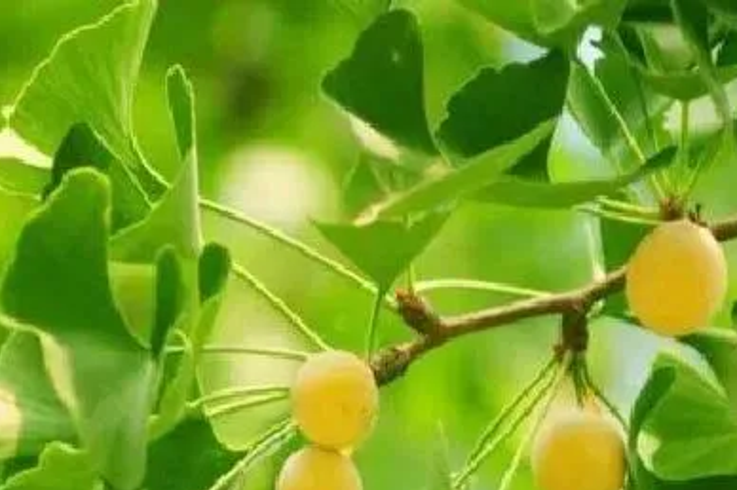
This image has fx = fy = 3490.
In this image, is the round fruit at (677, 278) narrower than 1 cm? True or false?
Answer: false
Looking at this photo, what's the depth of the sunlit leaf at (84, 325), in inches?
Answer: 29.2 in
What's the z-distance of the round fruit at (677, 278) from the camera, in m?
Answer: 0.779 m
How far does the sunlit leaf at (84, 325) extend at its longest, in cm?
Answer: 6.3 cm
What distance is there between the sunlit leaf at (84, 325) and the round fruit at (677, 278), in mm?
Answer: 135 mm
